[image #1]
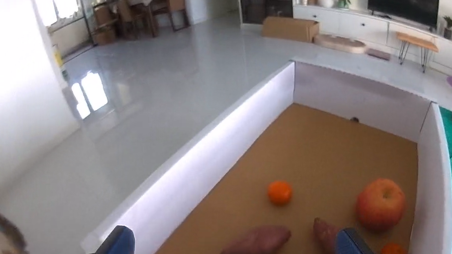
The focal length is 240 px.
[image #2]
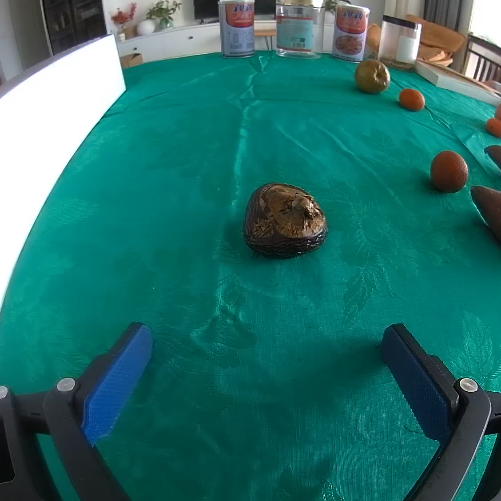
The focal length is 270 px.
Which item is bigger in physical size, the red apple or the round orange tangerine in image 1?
the red apple
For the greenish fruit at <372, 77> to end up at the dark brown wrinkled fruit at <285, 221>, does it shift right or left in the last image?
left
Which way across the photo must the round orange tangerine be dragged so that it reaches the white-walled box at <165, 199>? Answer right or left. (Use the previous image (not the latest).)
left
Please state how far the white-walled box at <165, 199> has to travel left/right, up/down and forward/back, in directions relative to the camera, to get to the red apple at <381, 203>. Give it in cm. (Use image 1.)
25.5 centimetres right, 0.6 centimetres down, 2.0 centimetres back
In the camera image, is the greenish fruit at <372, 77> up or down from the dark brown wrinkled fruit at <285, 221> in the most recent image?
up
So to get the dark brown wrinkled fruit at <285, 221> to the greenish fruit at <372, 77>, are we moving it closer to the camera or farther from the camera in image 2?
farther
